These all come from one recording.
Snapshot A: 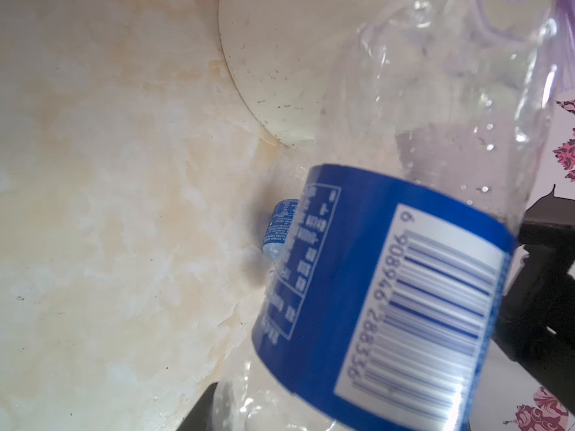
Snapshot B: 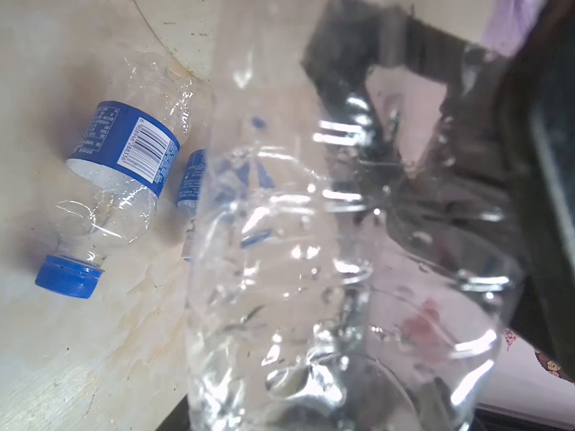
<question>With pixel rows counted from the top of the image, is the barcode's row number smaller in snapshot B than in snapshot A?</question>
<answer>yes</answer>
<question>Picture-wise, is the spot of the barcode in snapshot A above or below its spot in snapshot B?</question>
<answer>below</answer>
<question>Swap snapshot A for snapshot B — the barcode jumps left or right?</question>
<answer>left</answer>
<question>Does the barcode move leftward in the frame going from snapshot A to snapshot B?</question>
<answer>yes</answer>
